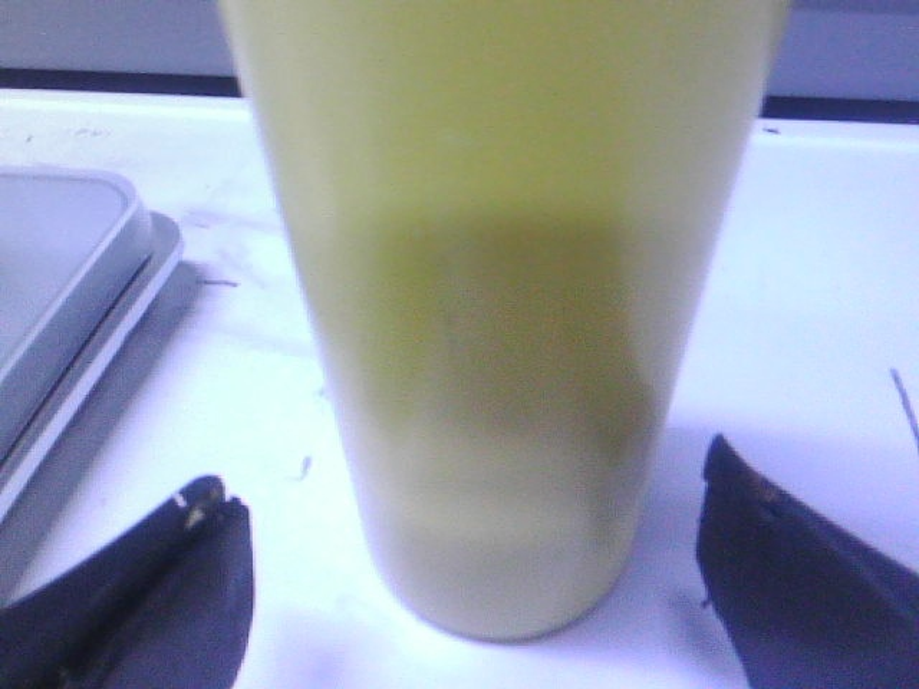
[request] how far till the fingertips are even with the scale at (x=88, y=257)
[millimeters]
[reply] 85 mm.
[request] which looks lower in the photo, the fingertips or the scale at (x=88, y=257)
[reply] The fingertips.
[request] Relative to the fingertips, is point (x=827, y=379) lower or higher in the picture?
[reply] Higher.
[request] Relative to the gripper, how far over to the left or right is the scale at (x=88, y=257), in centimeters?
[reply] 10.1 cm left.
